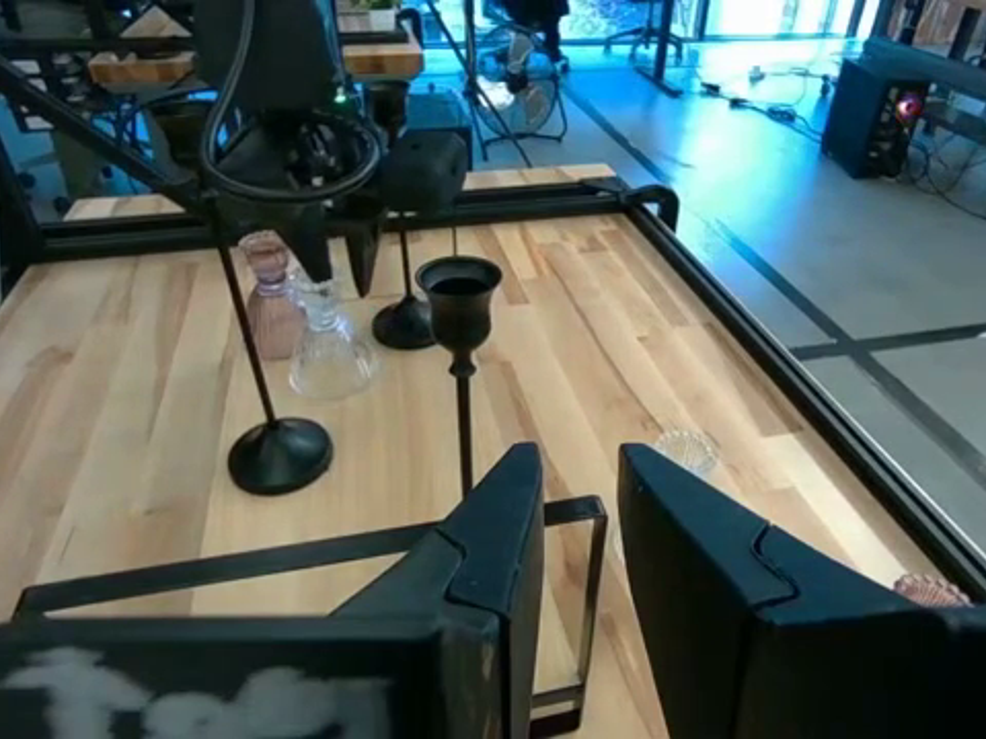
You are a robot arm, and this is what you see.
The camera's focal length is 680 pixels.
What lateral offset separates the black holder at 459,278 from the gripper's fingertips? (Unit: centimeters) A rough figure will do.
Roughly 4 cm left.
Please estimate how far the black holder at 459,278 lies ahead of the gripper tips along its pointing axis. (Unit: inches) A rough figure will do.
Still 7 in.
